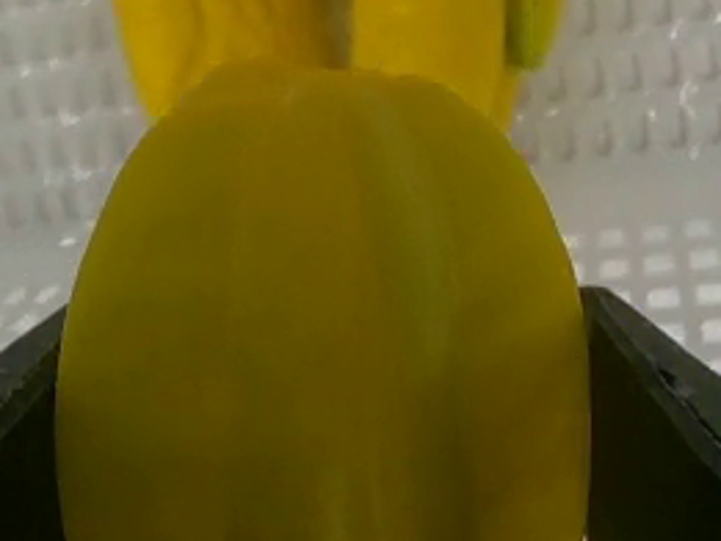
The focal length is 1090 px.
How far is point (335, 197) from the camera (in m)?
0.106
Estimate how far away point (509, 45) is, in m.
0.228
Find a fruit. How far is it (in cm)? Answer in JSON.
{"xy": [327, 354], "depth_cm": 10.2}
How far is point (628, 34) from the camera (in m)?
0.271
